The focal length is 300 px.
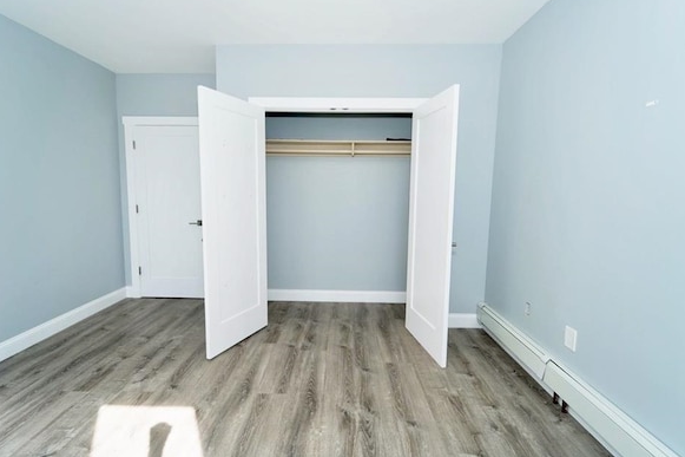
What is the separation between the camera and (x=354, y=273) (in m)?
3.56

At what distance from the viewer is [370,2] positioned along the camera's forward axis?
2.06 metres

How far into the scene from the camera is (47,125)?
8.54 feet

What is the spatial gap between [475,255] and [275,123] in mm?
2556

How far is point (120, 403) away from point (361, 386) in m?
1.54

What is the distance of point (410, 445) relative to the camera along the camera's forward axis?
164 centimetres

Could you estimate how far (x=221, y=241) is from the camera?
93.9 inches

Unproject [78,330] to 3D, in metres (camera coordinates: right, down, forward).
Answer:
(-2.52, 0.96, 2.83)

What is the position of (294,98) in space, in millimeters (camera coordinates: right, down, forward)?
(-455, -1215, 2761)

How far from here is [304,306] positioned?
3.44 meters

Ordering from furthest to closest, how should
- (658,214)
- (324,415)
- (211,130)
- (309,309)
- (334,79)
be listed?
(309,309) → (334,79) → (211,130) → (324,415) → (658,214)

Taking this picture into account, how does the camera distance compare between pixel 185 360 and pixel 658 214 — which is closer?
pixel 658 214

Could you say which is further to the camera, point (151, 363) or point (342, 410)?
point (151, 363)

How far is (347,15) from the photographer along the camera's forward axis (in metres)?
2.23

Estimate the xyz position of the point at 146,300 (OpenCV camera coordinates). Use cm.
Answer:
(-236, 86, 358)

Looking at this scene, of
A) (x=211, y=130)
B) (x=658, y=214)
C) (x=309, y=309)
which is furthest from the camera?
(x=309, y=309)

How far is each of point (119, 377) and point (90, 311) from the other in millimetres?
1459

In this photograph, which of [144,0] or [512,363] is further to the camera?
[512,363]

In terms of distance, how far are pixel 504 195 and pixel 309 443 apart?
237cm

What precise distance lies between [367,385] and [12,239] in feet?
9.88

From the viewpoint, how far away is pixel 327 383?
6.99 feet

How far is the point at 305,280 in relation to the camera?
11.7ft

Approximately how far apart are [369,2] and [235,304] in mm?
2542
